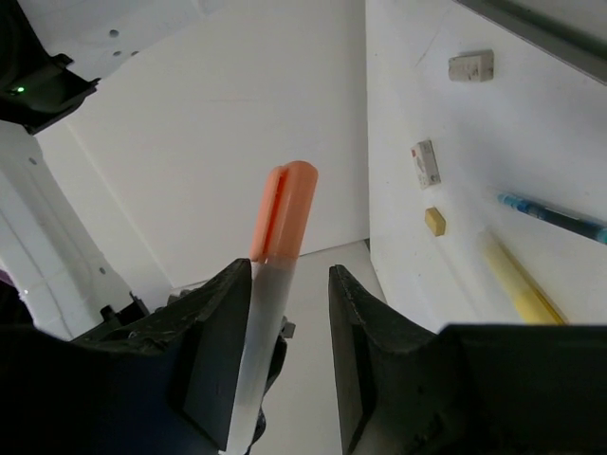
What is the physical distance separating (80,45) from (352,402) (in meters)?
0.312

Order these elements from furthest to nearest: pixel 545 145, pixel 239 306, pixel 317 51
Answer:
pixel 317 51, pixel 545 145, pixel 239 306

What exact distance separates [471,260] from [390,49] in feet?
1.024

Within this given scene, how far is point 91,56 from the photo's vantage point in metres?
0.284

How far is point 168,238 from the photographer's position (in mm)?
920

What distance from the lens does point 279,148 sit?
31.37 inches

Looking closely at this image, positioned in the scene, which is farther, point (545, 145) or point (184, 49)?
point (184, 49)

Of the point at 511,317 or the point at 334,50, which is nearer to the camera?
the point at 511,317

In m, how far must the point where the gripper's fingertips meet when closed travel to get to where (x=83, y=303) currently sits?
0.207

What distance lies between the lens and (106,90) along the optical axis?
2.130 feet

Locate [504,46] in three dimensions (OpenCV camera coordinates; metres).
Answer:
(0.150, -0.138, 0.276)

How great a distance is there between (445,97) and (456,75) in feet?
0.177

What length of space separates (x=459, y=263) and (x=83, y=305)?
0.387m

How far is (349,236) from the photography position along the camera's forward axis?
3.409 ft

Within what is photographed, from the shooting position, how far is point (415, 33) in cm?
42.3

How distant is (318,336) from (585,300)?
0.696 metres

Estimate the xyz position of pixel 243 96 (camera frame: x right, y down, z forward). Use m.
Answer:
(-0.114, -0.255, 0.703)

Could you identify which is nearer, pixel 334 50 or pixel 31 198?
pixel 31 198

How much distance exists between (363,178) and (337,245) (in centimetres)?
23.2

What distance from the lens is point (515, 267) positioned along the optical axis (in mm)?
322

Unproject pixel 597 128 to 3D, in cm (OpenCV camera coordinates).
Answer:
(16.9, -5.9, 21.2)

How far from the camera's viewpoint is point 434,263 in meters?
0.521

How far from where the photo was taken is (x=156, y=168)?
30.59 inches

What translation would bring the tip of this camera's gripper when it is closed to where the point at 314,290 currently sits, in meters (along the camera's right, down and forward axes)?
(0.035, 0.140, 0.831)

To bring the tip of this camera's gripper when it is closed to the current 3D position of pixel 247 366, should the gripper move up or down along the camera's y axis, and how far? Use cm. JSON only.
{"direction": "down", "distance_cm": 3.7}

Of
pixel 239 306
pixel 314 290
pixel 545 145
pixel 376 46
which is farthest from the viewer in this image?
pixel 314 290

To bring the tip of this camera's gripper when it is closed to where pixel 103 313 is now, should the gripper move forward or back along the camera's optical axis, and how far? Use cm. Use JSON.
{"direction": "forward", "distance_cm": 13.6}
